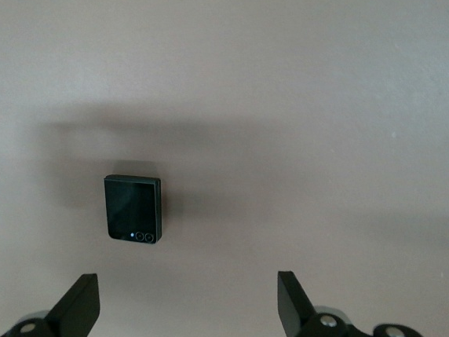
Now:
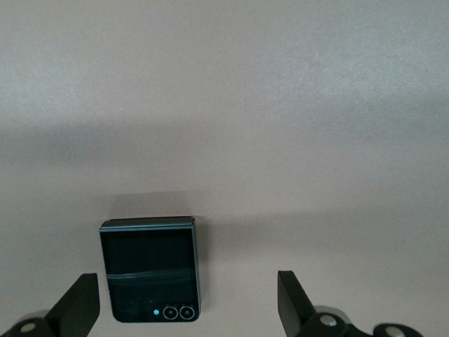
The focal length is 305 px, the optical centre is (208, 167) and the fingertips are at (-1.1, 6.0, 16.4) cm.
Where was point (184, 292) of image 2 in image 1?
[148, 224]
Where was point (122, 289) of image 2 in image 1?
[114, 216]
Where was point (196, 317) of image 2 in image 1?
[154, 242]
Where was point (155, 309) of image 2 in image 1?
[132, 233]
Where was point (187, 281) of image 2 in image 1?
[151, 217]
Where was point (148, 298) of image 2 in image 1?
[129, 225]
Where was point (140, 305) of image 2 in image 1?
[123, 228]
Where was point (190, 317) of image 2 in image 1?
[150, 241]
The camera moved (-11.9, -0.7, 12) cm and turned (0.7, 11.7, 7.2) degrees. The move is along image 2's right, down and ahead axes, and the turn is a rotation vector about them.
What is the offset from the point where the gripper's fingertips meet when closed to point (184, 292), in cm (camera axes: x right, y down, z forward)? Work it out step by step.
Same point in image 1: (148, 224)
Lens distortion: small
Corrected for the turn = (148, 224) rotated by (-0.7, -11.7, -7.2) degrees = (88, 243)
Shift in x = 88 - 184 = -96 px
Pixels from centre = 88 - 208 = -120 px
Depth = (focal length * move right - pixels from centre * move ahead) / shift = (305 * (-11.9) - (-120) * 12) / (-96) = (-3629.5 - (-1440)) / (-96) = -2189.5 / (-96) = 22.8 cm
Right of the camera ≈ -1.8 cm
Down from the camera ≈ 9.5 cm
Offset = (right, down, depth) - fingertips = (-1.8, 9.5, 22.8) - (-1.1, 6.0, 16.4) = (-0.7, 3.5, 6.4) cm
Would closing now pinch that exact spot? no
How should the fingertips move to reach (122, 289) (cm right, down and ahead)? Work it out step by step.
Same point in image 1: (114, 216)
Lens distortion: small
Corrected for the turn = (114, 216) rotated by (-0.7, -11.7, -7.2) degrees = (48, 241)
Shift in x = 48 - 122 = -74 px
Pixels from centre = 48 - 208 = -160 px
Depth = (focal length * move right - pixels from centre * move ahead) / shift = (305 * (-11.9) - (-160) * 12) / (-74) = (-3629.5 - (-1920)) / (-74) = -1709.5 / (-74) = 23.1 cm
Right of the camera ≈ -6.5 cm
Down from the camera ≈ 9.4 cm
Offset = (right, down, depth) - fingertips = (-6.5, 9.4, 23.1) - (-1.1, 6.0, 16.4) = (-5.4, 3.4, 6.7) cm
Would closing now pinch that exact spot? no
